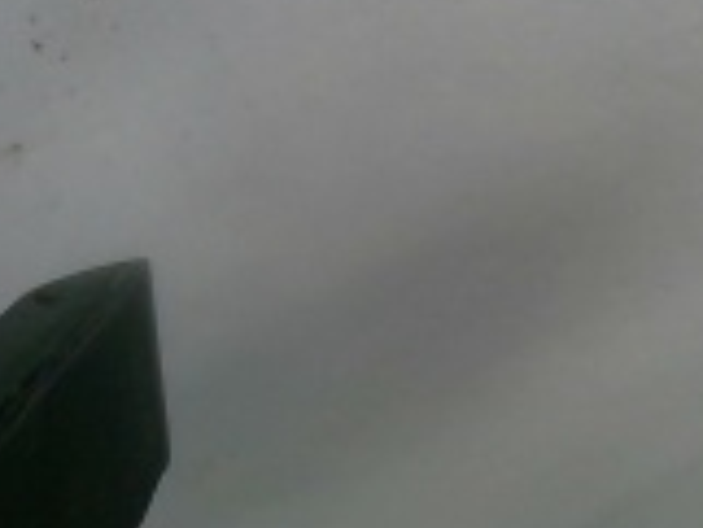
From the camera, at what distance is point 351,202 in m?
0.138

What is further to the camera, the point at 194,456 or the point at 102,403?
the point at 194,456

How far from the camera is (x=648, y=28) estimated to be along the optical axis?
0.428ft

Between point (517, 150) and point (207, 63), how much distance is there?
0.045 meters

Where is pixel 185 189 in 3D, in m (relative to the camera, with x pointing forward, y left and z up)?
(0.138, 0.023, 0.011)

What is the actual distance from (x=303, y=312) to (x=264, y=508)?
0.032m

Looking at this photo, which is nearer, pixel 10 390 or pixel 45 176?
pixel 10 390

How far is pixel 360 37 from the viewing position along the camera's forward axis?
13.2 cm

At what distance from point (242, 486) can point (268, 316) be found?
27 millimetres

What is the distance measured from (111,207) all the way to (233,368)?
29 millimetres

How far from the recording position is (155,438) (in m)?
0.102

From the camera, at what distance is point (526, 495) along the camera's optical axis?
5.76 inches

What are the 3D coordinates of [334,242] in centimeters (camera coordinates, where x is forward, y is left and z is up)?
(13.9, 0.2, 0.3)

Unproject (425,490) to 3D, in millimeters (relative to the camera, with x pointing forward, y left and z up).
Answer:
(147, -12, -35)

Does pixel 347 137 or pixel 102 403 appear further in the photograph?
pixel 347 137

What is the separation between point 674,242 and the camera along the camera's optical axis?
13.7cm

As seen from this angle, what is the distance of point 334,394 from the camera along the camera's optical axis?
0.473 ft

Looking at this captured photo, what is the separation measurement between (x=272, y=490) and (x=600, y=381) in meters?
0.053

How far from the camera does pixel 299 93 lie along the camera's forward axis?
0.134m

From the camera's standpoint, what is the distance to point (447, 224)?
0.138 metres

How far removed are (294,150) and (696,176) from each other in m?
0.058
